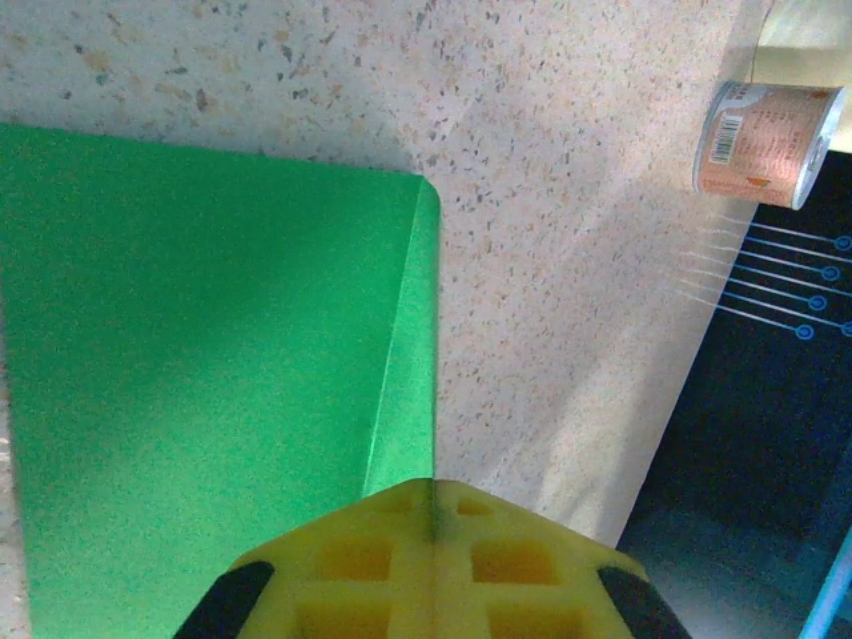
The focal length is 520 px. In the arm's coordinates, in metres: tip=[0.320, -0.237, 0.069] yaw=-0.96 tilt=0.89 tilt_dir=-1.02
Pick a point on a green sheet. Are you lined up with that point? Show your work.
Green sheet: pixel (220, 313)
Where the gripper would land, going straight down: (253, 388)
Offset right in the image ≈ -0.003 m
Offset up in the image ≈ 0.023 m
Image right, in the arm's axes = (cos(yaw), sin(yaw)) = (cos(-0.96), sin(-0.96)) = (0.574, -0.819)
Image up, in the arm's axes = (-sin(yaw), cos(yaw)) = (0.819, 0.574)
Move = offset right × image right + offset up × image up = -0.003 × (0.574, -0.819) + 0.023 × (0.819, 0.574) = (0.017, 0.016) m
Target = tip + move = (0.320, -0.237) + (0.017, 0.016) = (0.337, -0.221) m
Length of the move = √(0.017² + 0.016²) = 0.023 m
Lined up (within 0.02 m)? 0.023 ≥ 0.02, so no
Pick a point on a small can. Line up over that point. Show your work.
Small can: pixel (767, 133)
Where the gripper would land, going straight down: (253, 388)
Offset right in the image ≈ 0.338 m
Offset up in the image ≈ 0.017 m
Image right, in the arm's axes = (cos(yaw), sin(yaw)) = (cos(-0.96), sin(-0.96)) = (0.574, -0.819)
Image up, in the arm's axes = (-sin(yaw), cos(yaw)) = (0.819, 0.574)
Move = offset right × image right + offset up × image up = 0.338 × (0.574, -0.819) + 0.017 × (0.819, 0.574) = (0.208, -0.267) m
Target = tip + move = (0.320, -0.237) + (0.208, -0.267) = (0.528, -0.504) m
Length of the move = √(0.208² + (-0.267)²) = 0.338 m
Lined up to begin with (within 0.02 m)? 0.338 ≥ 0.02, so no
